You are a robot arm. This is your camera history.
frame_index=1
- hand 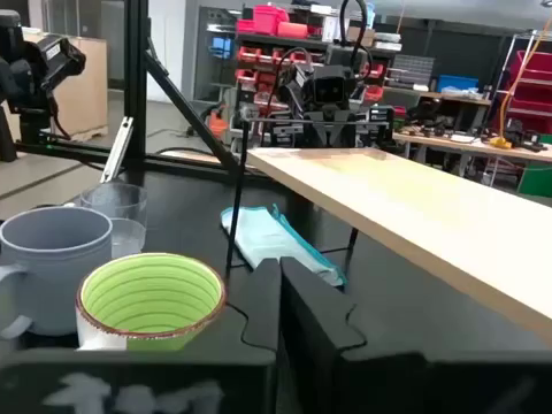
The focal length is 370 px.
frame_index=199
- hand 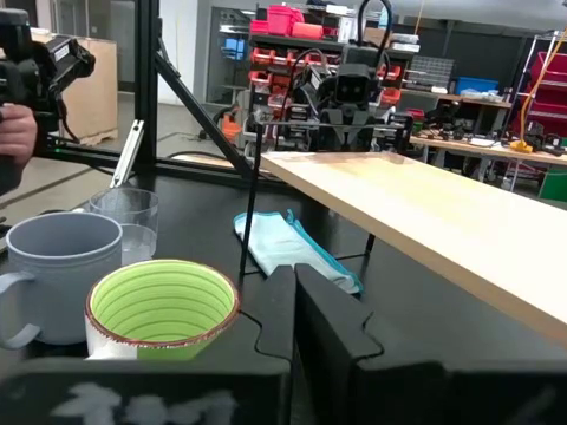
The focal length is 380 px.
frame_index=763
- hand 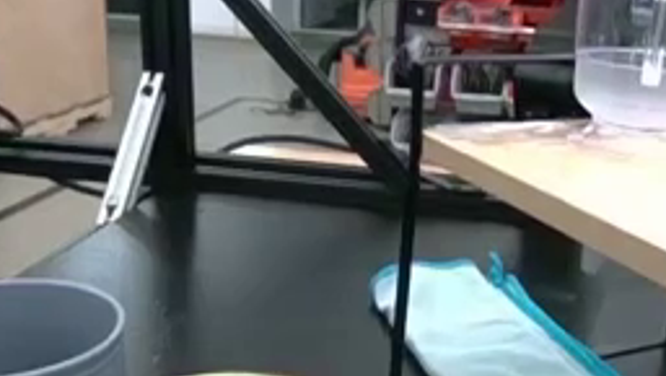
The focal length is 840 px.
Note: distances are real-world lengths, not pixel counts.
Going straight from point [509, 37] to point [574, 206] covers 2111 millimetres.
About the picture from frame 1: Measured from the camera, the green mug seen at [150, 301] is 260 millimetres away.
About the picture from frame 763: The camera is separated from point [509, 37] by 2328 millimetres.
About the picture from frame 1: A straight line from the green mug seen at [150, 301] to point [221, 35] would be 4588 millimetres long.
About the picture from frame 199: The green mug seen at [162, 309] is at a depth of 262 millimetres.
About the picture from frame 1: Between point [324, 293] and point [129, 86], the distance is 733 millimetres.
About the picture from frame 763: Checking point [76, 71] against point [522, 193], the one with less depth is point [522, 193].
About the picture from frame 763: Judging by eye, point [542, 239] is 705 millimetres from the camera.
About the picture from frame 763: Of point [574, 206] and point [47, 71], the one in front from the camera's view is point [574, 206].
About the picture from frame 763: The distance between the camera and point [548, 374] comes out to 440 millimetres.
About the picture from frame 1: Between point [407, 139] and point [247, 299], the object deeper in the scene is point [407, 139].
